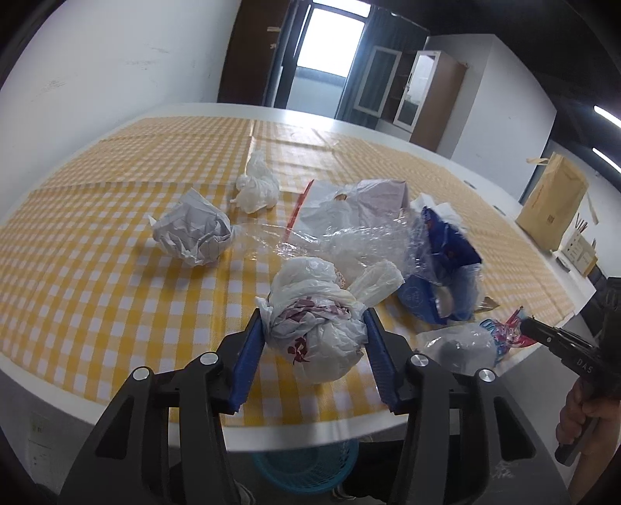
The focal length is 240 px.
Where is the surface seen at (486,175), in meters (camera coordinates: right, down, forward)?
(2.135, -1.018, 2.252)

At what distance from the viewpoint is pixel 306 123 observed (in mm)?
761

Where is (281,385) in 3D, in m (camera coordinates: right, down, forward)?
(-0.019, 0.076, 0.128)

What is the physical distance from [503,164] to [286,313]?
340.3 cm

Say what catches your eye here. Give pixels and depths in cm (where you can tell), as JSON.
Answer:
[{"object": "small white wad", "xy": [258, 186], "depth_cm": 23.5}, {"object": "yellow checked table", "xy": [97, 295]}, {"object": "crumpled paper ball", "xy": [194, 232], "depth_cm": 15.7}, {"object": "brown paper bag", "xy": [555, 205]}]

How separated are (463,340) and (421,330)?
0.05 metres

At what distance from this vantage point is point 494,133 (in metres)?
1.89

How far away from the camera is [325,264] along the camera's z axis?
123 mm

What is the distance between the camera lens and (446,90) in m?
1.82

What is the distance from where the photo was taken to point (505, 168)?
2.19 metres

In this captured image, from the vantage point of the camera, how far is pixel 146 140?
377 mm

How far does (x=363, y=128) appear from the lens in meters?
1.02

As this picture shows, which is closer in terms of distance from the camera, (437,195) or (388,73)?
(437,195)

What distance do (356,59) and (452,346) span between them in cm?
361.6

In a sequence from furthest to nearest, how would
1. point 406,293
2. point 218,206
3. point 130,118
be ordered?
point 130,118 > point 218,206 > point 406,293

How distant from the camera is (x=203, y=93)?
133.6 centimetres

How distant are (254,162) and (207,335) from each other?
8.63 inches

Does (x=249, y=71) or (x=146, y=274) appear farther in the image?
(x=249, y=71)
